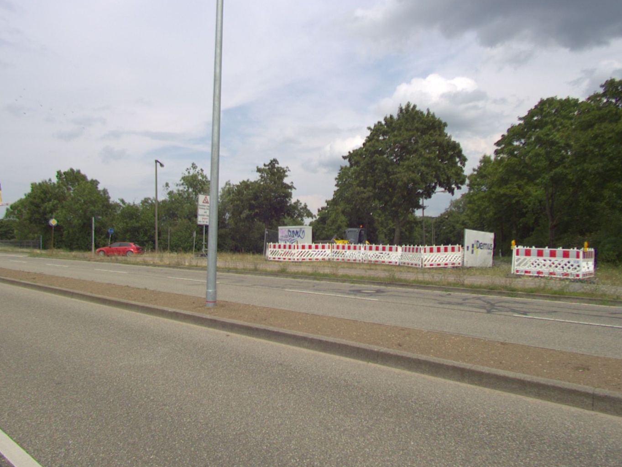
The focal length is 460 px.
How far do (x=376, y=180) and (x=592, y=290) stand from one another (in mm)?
30304

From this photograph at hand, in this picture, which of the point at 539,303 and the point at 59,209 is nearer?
the point at 539,303

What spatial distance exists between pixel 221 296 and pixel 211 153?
4394 mm

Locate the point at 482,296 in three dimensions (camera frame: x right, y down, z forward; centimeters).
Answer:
(463, 165, 1280)

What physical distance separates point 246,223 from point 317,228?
2645cm

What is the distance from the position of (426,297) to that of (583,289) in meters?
4.39

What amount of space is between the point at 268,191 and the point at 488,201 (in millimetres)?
26075

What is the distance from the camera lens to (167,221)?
198ft

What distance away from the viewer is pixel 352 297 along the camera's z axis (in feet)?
38.3

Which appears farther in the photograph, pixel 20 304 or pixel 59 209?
pixel 59 209

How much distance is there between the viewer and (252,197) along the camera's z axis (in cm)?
4566

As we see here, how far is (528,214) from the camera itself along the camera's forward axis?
46700mm

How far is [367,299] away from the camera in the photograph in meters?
11.0

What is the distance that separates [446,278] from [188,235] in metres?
38.0

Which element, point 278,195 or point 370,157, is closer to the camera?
point 370,157

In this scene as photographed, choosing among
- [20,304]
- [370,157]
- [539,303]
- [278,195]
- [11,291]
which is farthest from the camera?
[278,195]

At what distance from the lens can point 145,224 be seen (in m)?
50.2

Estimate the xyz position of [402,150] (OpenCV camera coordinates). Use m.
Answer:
(8.12, -7.23, 41.42)

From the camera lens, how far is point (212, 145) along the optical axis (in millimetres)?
8090

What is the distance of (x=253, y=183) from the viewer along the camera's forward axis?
1949 inches

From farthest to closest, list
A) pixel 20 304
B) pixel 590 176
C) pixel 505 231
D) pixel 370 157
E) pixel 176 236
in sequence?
pixel 505 231 > pixel 176 236 > pixel 370 157 > pixel 590 176 > pixel 20 304

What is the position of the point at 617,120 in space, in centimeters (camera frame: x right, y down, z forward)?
(1789, -644, 2799)

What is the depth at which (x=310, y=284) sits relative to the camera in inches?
612
